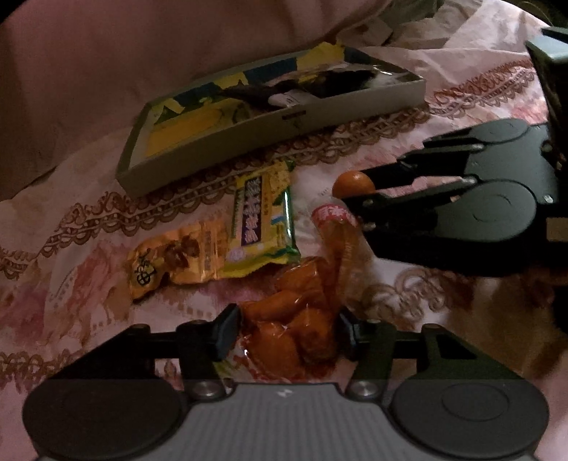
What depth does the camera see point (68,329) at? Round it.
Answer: About 7 inches.
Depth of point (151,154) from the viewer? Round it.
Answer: Its depth is about 12 inches.
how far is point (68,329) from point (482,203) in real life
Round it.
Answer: I'd say 13 inches.
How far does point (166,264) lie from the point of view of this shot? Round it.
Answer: The depth is 8 inches.
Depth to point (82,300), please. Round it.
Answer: 8 inches.
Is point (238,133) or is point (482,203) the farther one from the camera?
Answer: I think point (238,133).
